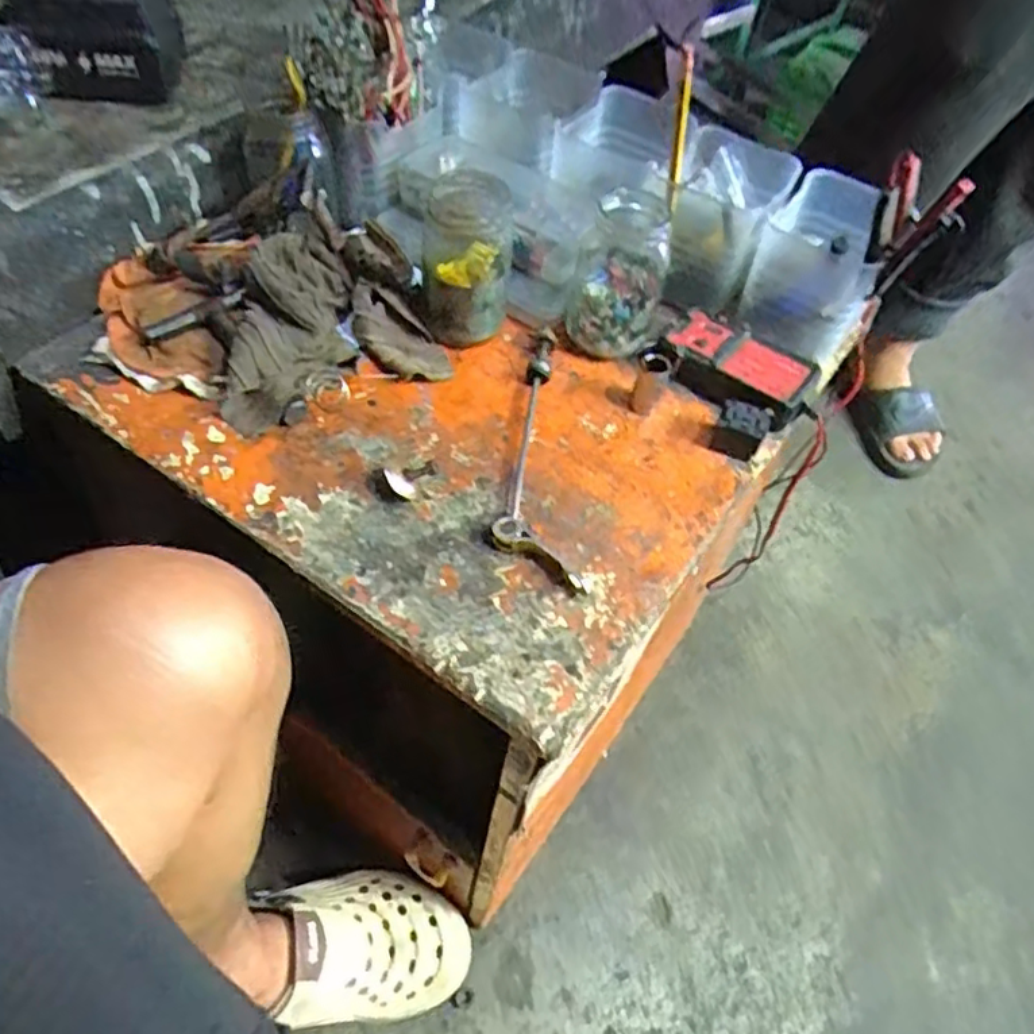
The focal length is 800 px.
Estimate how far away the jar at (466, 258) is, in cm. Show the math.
Endpoints: (471, 168), (462, 348)
Physical span ≈ 12.5 cm
Apparent span = √((471 - 462)² + (348 - 168)²) = 180 px
Distance = focal length × physical span / apparent span = 800 × 12.5 / 180 = 55.6 cm
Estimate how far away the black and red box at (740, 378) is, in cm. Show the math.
Endpoints: (664, 335), (805, 406)
Physical span ≈ 11.3 cm
Apparent span = √((805 - 664)² + (406 - 335)²) = 158 px
Distance = focal length × physical span / apparent span = 800 × 11.3 / 158 = 57.2 cm
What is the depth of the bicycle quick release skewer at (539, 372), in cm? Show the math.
Endpoints: (540, 332), (576, 596)
Physical span ≈ 17.1 cm
Apparent span = √((576 - 540)² + (596 - 332)²) = 266 px
Distance = focal length × physical span / apparent span = 800 × 17.1 / 266 = 51.4 cm
